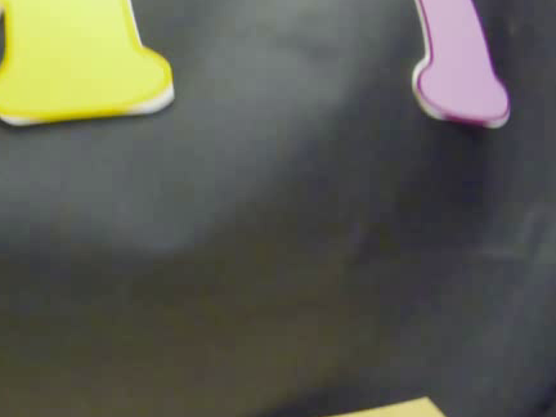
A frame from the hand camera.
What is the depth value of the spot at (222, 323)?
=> 34.5 cm.
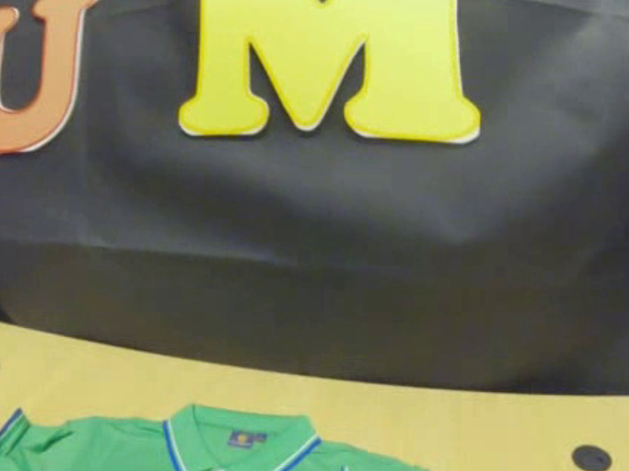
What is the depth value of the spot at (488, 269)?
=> 51.5 cm.
